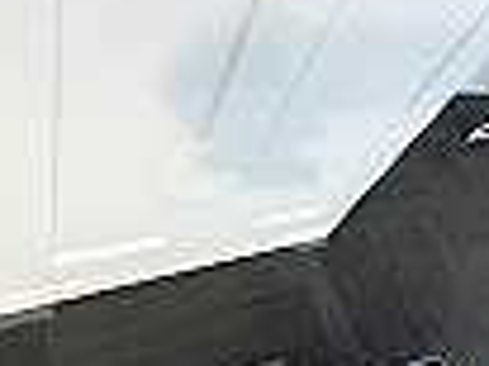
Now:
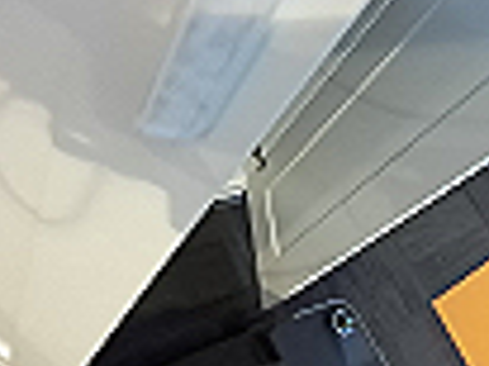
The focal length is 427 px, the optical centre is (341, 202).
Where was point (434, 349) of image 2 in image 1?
out of view
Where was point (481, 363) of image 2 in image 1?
out of view
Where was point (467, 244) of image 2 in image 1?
out of view
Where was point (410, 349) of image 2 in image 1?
out of view
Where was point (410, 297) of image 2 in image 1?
out of view
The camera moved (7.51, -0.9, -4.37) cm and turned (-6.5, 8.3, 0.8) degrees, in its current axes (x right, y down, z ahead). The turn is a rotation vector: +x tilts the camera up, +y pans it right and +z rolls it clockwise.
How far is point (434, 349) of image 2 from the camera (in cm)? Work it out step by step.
Match in image 1: out of view, so can't triangulate
Estimated depth ≈ 144.6 cm
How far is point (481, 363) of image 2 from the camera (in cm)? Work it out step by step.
Match in image 1: out of view, so can't triangulate
Estimated depth ≈ 152.0 cm
